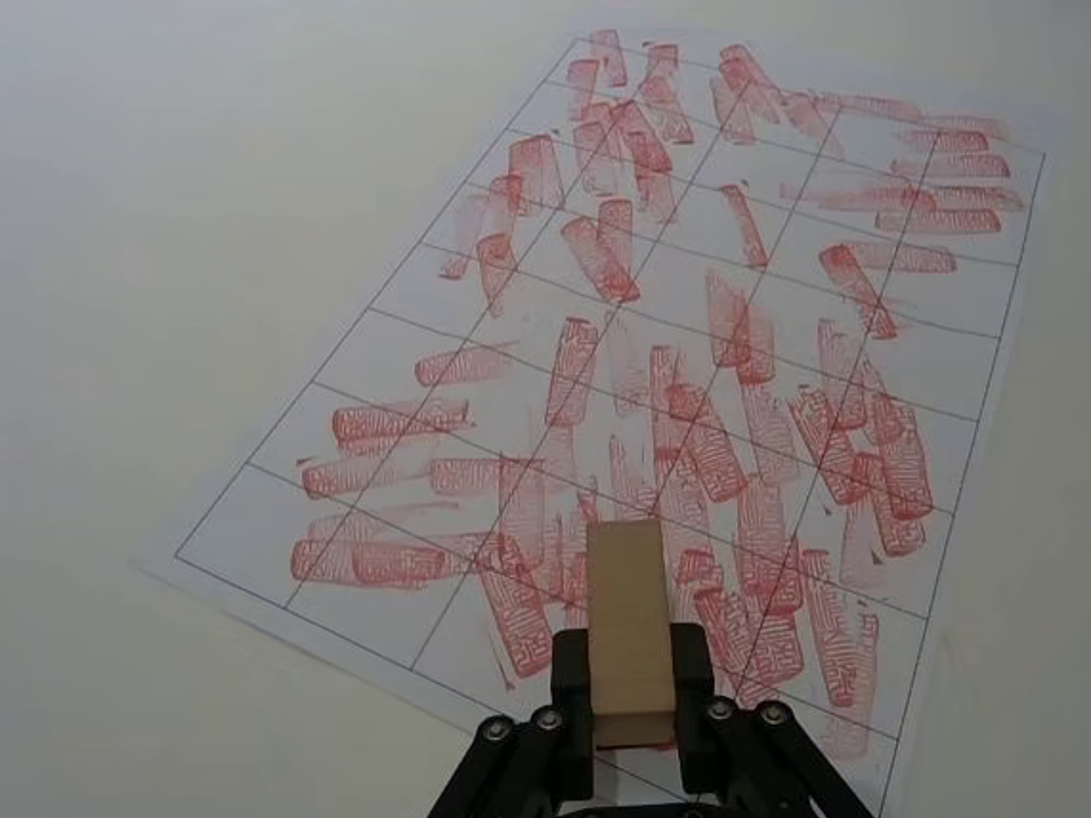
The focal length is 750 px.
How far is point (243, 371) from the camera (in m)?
0.248
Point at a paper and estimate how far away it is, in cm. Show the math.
Position in the image: (711, 301)
Edge pixels: (347, 321), (967, 474)
Apparent size = √((967 - 347)² + (474 - 321)²) = 639 px
Actual size ≈ 20.5 cm
Distance from the camera = focal length × actual size / apparent size = 750 × 20.5 / 639 = 24.1 cm
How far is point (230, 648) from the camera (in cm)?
20.4
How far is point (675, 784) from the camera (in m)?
0.177
